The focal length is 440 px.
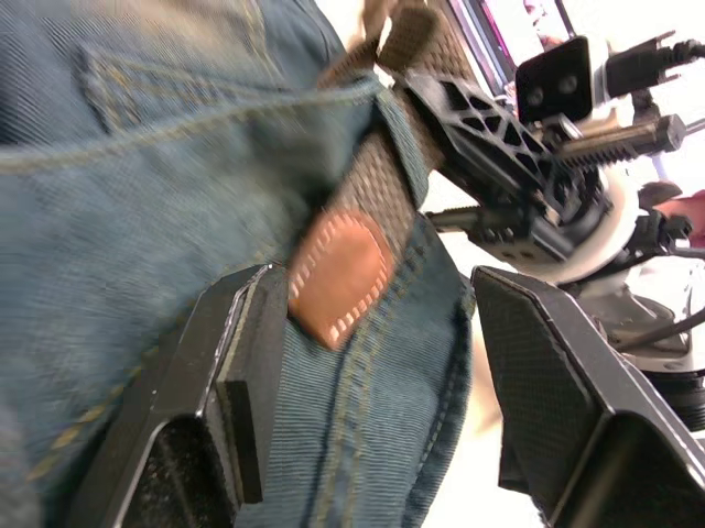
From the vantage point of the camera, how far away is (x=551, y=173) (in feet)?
0.482

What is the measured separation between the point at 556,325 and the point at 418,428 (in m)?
0.065

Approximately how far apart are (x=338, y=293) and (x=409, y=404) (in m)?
0.039

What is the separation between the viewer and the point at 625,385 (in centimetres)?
5.8

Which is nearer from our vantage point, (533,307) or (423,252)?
(533,307)

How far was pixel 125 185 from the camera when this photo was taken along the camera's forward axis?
84 mm

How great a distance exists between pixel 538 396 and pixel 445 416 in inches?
2.55

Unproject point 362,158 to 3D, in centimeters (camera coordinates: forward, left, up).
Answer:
(11.8, -0.3, 2.8)

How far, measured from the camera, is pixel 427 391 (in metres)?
0.128

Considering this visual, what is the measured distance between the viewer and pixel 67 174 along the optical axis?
0.246 ft

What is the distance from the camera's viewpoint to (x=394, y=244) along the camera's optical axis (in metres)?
0.122

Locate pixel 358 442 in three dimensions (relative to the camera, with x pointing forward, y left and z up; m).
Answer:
(0.103, -0.002, -0.043)

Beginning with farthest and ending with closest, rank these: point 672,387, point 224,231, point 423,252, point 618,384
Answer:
point 672,387 → point 423,252 → point 224,231 → point 618,384

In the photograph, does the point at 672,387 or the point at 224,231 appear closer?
the point at 224,231

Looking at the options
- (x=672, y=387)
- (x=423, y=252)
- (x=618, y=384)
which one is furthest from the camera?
(x=672, y=387)

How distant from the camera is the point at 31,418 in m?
0.063

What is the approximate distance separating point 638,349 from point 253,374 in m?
0.250

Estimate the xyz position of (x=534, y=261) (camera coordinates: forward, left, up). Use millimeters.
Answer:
(170, -72, 1)

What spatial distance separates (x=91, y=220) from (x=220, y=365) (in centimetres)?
3.9

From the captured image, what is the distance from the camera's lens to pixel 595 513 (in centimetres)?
6.0

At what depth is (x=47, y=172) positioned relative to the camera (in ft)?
0.238

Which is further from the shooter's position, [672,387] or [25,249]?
[672,387]

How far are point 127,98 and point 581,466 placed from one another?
114mm
